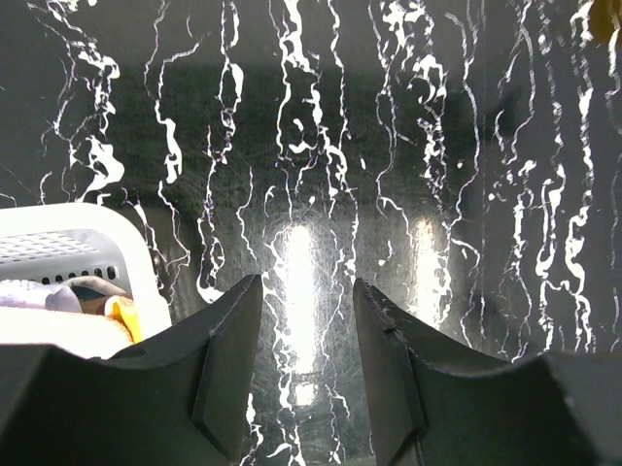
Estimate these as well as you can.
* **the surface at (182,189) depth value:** 12.5 inches
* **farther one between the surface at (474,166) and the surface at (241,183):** The surface at (474,166)
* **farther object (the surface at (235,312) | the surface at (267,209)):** The surface at (267,209)
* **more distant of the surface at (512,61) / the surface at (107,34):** The surface at (512,61)
